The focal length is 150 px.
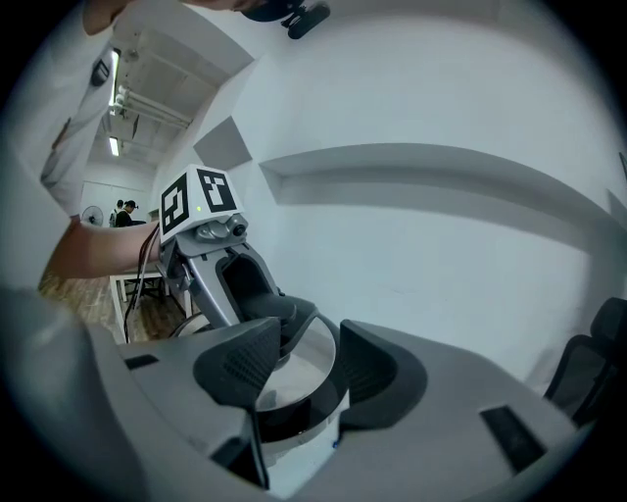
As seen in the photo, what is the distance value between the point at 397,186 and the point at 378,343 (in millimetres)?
547

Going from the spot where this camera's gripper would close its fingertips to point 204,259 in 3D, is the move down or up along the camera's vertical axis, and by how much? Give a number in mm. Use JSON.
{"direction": "up", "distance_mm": 40}

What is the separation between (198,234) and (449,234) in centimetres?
61.9

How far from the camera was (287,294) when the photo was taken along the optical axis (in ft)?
2.15

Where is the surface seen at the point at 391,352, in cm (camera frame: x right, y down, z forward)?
(3.5, 4.7, 5.3)

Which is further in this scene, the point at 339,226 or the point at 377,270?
the point at 339,226

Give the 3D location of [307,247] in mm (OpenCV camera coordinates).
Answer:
(-25, 0, 618)

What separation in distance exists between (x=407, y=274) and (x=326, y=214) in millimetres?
369

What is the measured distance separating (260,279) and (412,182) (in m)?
0.56

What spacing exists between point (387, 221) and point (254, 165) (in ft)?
1.85

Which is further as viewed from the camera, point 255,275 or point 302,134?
point 302,134

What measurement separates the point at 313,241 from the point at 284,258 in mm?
166

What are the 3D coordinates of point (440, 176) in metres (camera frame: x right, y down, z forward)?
(0.440, -0.244, 0.389)

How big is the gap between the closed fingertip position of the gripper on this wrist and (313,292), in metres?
0.51

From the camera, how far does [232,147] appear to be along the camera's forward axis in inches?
20.22

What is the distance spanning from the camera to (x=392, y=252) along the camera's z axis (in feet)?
1.54

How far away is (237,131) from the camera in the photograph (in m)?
0.45

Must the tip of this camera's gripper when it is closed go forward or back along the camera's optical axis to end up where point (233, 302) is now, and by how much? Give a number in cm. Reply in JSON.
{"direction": "forward", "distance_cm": 3.1}

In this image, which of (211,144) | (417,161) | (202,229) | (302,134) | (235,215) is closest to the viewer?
(202,229)

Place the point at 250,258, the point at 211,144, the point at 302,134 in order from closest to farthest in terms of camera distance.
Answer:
the point at 250,258
the point at 302,134
the point at 211,144

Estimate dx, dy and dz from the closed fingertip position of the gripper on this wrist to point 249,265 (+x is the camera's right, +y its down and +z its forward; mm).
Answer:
(-82, -28, 89)

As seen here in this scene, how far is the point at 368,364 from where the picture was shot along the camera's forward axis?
6.4cm

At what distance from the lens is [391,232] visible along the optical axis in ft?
1.55

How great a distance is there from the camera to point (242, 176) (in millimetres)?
557

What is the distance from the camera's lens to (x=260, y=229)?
0.63m

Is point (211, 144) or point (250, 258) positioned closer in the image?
point (250, 258)

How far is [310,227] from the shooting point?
0.61 m
